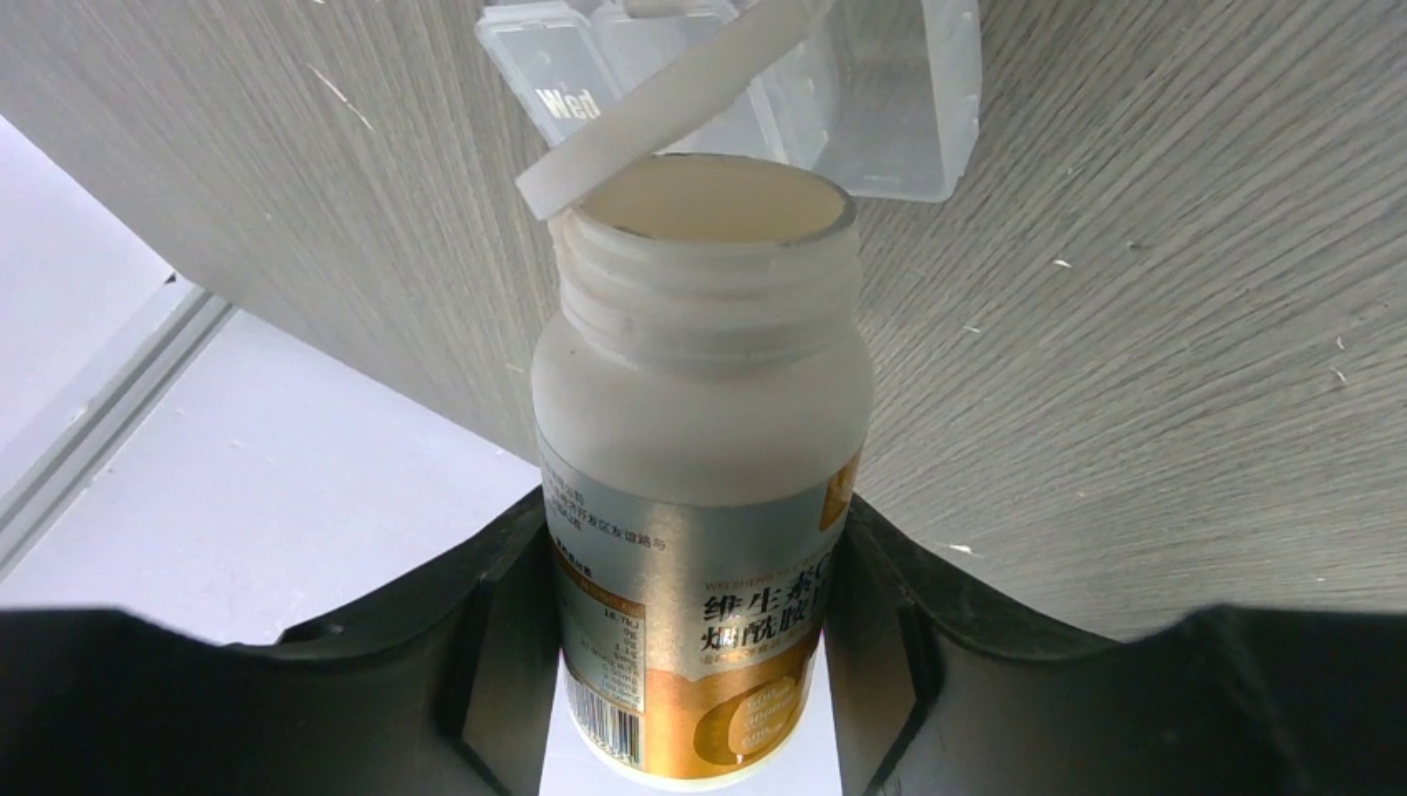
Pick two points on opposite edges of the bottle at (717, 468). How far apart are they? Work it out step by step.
Actual size ≈ 4.4 cm
Endpoints: (545, 488), (858, 452)
Apparent size = √((858 − 545)² + (488 − 452)²) = 315 px
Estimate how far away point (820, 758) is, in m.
0.659
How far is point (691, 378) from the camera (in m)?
0.086
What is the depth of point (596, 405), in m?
0.089
